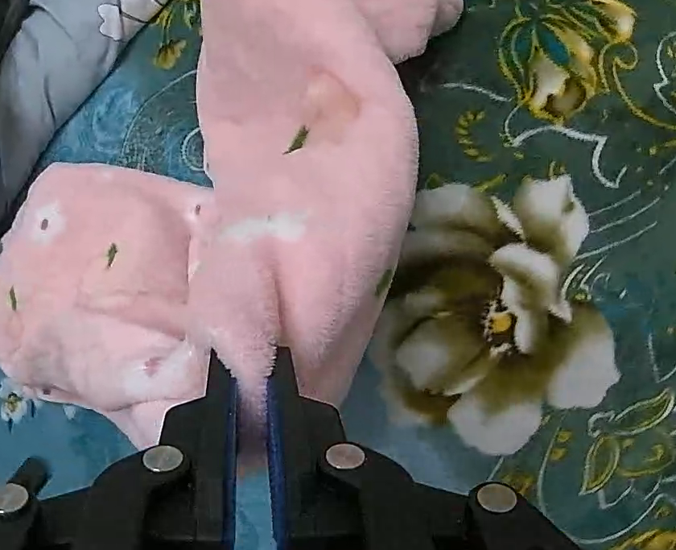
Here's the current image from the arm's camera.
1. Point to a teal floral blanket, then give the depth in millimeters. Format: JSON
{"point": [607, 20], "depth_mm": 228}
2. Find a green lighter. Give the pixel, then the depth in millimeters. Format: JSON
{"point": null, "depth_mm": null}
3. From this vantage point, how far off is pixel 356,490? Measure in millimeters. Format: JSON
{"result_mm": 76}
4. For this image, determine the depth of pixel 525,68. Measure in millimeters. Format: JSON
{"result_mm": 245}
